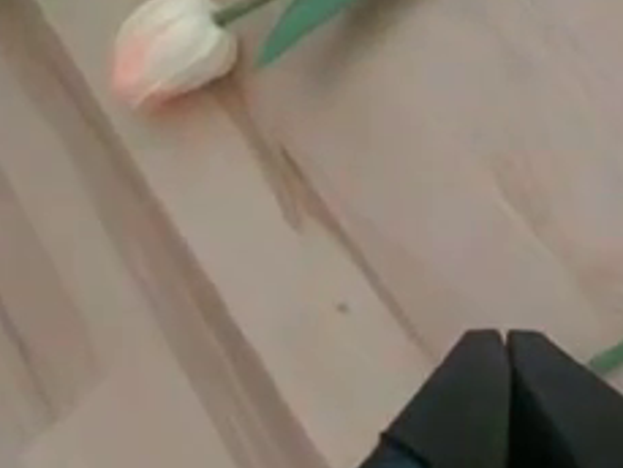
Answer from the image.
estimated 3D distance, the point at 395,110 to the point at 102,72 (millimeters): 122
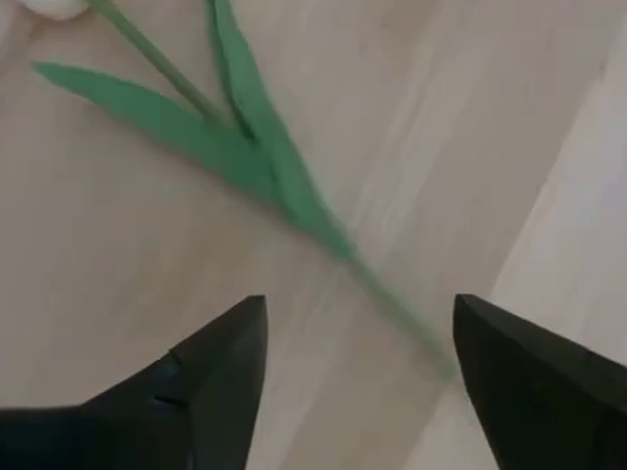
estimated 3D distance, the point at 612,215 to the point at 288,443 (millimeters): 167
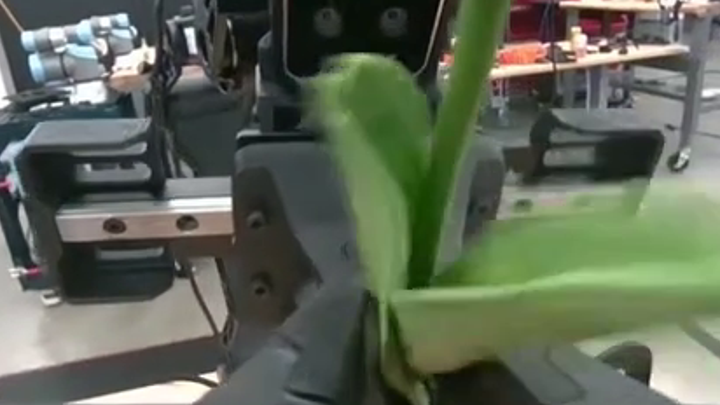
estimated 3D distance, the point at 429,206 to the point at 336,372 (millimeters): 37
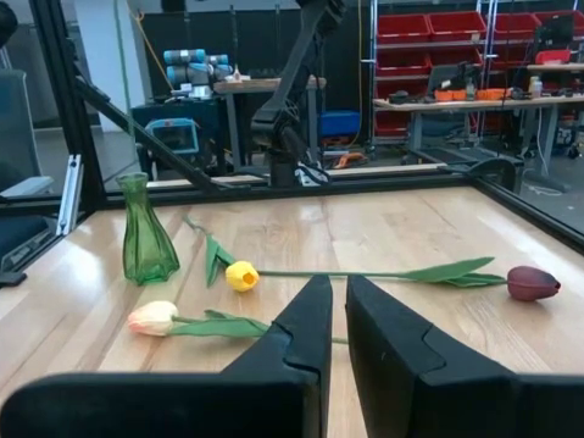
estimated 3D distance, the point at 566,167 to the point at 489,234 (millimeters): 3949
